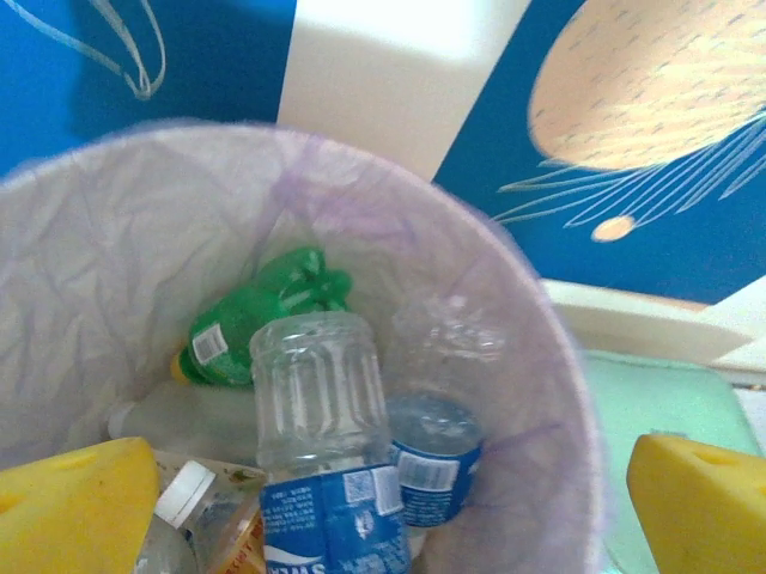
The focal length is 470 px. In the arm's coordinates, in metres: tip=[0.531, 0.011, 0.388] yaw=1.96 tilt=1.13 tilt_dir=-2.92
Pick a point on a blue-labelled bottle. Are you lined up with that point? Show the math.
Blue-labelled bottle: at (330, 499)
Going straight down, the gripper lands at: (293, 550)
Gap right in the picture ~ 0.011 m
Gap up in the picture ~ 0.017 m
Picture right, in the arm's axes = (cos(yaw), sin(yaw)) = (cos(1.96), sin(1.96)) = (-0.379, 0.925)
Picture up, in the arm's axes = (-sin(yaw), cos(yaw)) = (-0.925, -0.379)
Move = gap right * picture right + gap up * picture up = 0.011 * (-0.379, 0.925) + 0.017 * (-0.925, -0.379) = (-0.020, 0.004) m
Target = tip + move = (0.531, 0.011) + (-0.020, 0.004) = (0.511, 0.015) m
Distance to move = sqrt((-0.020)**2 + 0.004**2) = 0.02040 m
Lined up (within 0.02 m)? 0.02040 >= 0.02, so no
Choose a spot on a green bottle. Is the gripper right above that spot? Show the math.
Green bottle: at (293, 284)
Going straight down, the gripper lands at: (293, 550)
Gap right in the picture ~ -0.012 m
Gap up in the picture ~ 0.142 m
Picture right, in the arm's axes = (cos(yaw), sin(yaw)) = (cos(1.96), sin(1.96)) = (-0.379, 0.925)
Picture up, in the arm's axes = (-sin(yaw), cos(yaw)) = (-0.925, -0.379)
Move = gap right * picture right + gap up * picture up = -0.012 * (-0.379, 0.925) + 0.142 * (-0.925, -0.379) = (-0.127, -0.065) m
Target = tip + move = (0.531, 0.011) + (-0.127, -0.065) = (0.404, -0.054) m
Distance to move = sqrt((-0.127)**2 + (-0.065)**2) = 0.143 m
Lined up (within 0.02 m)? 0.143 >= 0.02, so no
